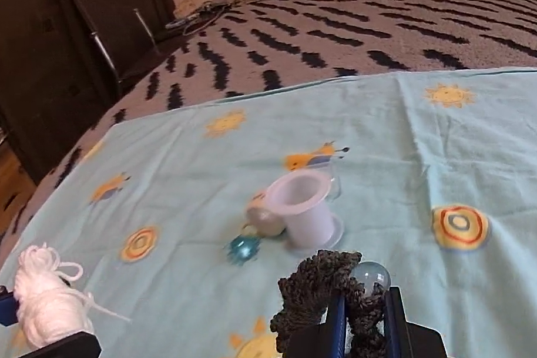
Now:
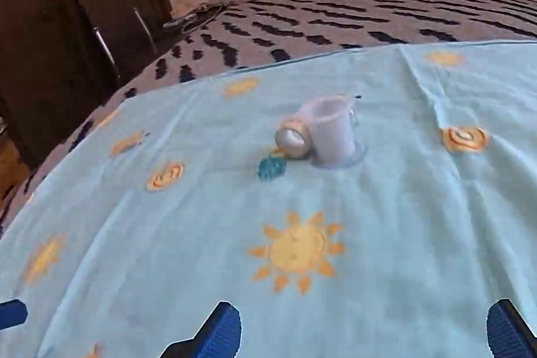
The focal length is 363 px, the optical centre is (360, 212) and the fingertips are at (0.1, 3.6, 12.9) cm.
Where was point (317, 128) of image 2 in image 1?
[290, 217]
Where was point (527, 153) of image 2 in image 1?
[531, 255]
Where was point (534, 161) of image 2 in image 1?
out of view
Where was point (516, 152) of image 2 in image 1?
[518, 254]
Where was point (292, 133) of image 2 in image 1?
[263, 213]
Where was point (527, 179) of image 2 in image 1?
[524, 300]
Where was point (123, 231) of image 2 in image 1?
[99, 309]
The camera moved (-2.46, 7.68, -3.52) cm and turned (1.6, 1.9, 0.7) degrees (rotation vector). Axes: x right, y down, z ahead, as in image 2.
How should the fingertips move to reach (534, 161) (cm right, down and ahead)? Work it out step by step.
In image 1: out of view, so can't triangulate
Depth ≈ 24.5 cm
Right of the camera ≈ 12.9 cm
Down from the camera ≈ -3.8 cm
Offset = (right, down, depth) - fingertips = (12.9, -3.8, 24.5) - (0.1, 3.6, 12.9) = (12.8, -7.4, 11.6) cm
Between the fingers? no
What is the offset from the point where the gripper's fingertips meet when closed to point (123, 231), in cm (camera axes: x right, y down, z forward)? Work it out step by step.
In image 1: (99, 309)
Lens distortion: too large to triangulate
Depth ≈ 27.0 cm
Right of the camera ≈ -20.8 cm
Down from the camera ≈ 1.6 cm
Offset = (right, down, depth) - fingertips = (-20.8, 1.6, 27.0) - (0.1, 3.6, 12.9) = (-20.9, -2.0, 14.1) cm
Between the fingers? no
